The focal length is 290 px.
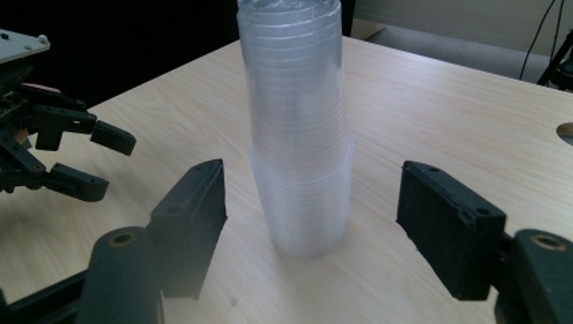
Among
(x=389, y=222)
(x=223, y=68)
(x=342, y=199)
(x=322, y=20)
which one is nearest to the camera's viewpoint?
(x=322, y=20)

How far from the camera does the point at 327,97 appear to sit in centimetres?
16.2

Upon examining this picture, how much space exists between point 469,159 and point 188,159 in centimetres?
31.0

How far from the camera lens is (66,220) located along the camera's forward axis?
0.987 feet

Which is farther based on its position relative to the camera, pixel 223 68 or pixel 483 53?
pixel 483 53

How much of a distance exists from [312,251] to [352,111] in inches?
8.40

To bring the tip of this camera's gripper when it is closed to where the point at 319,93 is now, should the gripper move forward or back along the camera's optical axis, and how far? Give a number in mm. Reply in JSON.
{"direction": "forward", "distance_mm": 47}

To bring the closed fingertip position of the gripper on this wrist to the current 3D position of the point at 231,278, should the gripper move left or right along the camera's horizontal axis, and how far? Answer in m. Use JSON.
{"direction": "left", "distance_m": 0.053}

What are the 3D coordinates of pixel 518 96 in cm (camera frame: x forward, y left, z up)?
(37.0, -29.7, 8.5)

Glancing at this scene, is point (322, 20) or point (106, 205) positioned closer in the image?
point (322, 20)

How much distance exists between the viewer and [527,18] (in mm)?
1266

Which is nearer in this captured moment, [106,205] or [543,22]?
[106,205]

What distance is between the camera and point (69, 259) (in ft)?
0.88

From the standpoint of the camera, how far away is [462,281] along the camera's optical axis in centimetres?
7.2

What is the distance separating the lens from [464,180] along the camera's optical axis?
0.28 m

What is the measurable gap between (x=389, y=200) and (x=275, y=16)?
7.96 inches

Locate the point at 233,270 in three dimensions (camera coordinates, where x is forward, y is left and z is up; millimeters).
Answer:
(243, 43, -90)

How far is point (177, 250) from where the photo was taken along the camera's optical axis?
7.0 centimetres

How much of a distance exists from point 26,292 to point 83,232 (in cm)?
6.0

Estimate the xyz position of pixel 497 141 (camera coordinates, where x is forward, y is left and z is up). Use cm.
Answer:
(31.8, -23.2, 2.4)

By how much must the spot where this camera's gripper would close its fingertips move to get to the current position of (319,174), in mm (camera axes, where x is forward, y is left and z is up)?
(72, -12, 1)

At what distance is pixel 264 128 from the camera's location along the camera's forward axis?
18.0 centimetres

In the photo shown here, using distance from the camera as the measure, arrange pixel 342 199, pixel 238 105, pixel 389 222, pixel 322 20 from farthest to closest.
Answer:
pixel 238 105
pixel 389 222
pixel 342 199
pixel 322 20

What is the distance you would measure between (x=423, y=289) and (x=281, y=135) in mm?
158

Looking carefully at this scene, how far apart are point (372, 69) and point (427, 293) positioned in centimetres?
34.4

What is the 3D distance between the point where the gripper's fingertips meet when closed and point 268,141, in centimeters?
7.6

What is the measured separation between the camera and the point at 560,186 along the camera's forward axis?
26.7 cm
